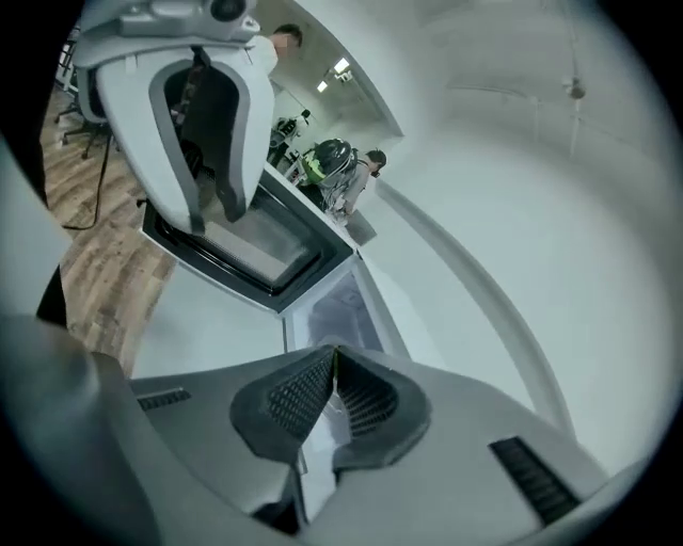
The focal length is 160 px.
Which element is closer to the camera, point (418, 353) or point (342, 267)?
point (418, 353)

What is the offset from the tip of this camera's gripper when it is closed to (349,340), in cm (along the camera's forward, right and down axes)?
(33.7, 3.7, 15.3)

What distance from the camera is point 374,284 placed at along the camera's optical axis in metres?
0.247

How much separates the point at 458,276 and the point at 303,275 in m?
1.233

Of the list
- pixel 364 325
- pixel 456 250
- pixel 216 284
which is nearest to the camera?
pixel 216 284

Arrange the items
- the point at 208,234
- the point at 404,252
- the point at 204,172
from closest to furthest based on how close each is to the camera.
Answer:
the point at 204,172, the point at 208,234, the point at 404,252

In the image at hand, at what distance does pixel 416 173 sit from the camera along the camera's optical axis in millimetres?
1568

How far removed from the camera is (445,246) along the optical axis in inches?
47.91

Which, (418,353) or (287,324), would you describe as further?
(287,324)

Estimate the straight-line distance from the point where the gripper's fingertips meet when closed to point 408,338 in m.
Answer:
0.143

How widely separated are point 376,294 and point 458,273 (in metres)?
1.201

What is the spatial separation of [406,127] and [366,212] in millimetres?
1314

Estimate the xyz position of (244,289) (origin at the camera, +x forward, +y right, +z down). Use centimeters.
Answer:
(31.8, -20.2, 4.3)

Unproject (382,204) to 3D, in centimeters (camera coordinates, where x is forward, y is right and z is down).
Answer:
(193.1, 55.4, -83.0)

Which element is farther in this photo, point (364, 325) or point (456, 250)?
point (456, 250)

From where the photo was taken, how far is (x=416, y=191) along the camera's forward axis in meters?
1.482

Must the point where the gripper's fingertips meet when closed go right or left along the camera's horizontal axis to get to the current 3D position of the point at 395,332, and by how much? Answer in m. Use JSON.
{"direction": "right", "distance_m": 0.080}

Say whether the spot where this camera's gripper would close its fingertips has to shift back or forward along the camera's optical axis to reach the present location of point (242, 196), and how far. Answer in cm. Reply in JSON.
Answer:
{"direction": "back", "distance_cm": 3.3}

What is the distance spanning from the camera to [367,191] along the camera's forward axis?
221.6 centimetres

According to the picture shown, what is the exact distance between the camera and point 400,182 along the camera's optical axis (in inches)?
65.97

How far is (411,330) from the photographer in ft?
0.797

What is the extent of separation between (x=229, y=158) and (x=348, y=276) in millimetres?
275

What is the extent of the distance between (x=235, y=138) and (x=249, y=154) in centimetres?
1.2

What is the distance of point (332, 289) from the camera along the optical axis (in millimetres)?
344

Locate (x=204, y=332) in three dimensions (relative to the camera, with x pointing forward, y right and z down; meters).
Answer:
(0.222, -0.233, 0.109)

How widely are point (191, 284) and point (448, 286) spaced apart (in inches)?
55.54

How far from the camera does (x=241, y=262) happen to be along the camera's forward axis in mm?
290
